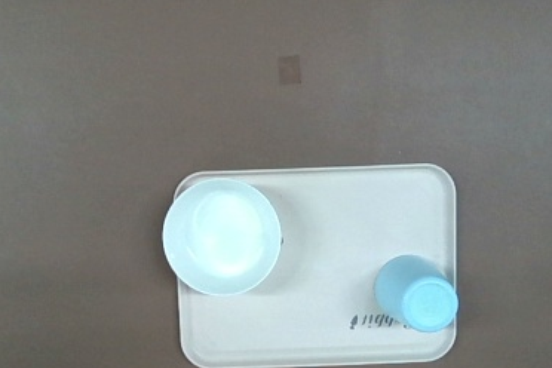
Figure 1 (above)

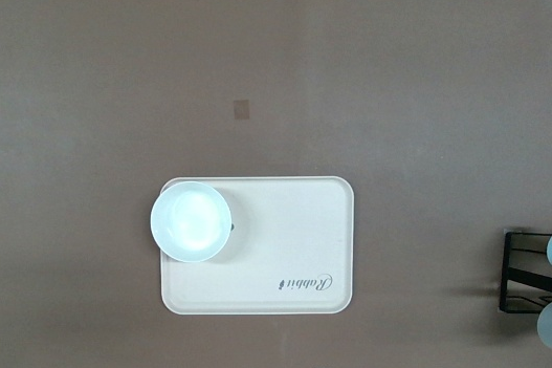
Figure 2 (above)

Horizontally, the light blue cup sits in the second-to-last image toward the right.
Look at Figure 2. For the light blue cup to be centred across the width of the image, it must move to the right.
